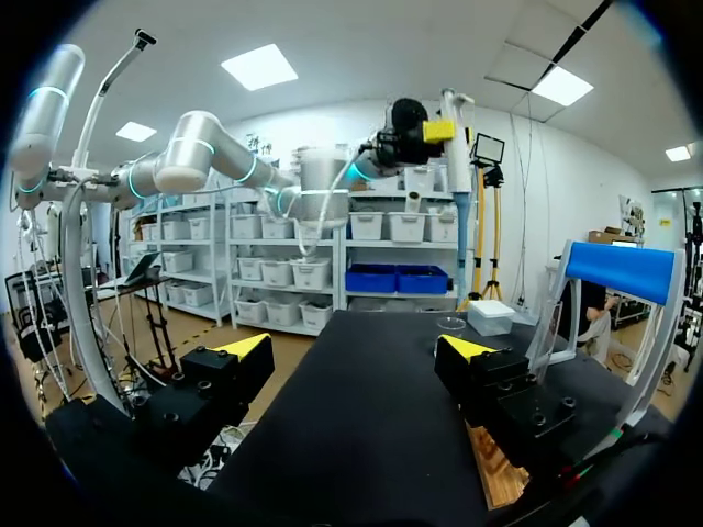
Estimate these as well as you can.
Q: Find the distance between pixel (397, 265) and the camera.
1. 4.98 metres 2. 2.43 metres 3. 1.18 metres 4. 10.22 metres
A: 2. 2.43 metres
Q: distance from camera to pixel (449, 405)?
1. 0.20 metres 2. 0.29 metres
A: 2. 0.29 metres
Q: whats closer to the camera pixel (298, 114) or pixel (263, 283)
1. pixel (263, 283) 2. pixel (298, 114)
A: 1. pixel (263, 283)
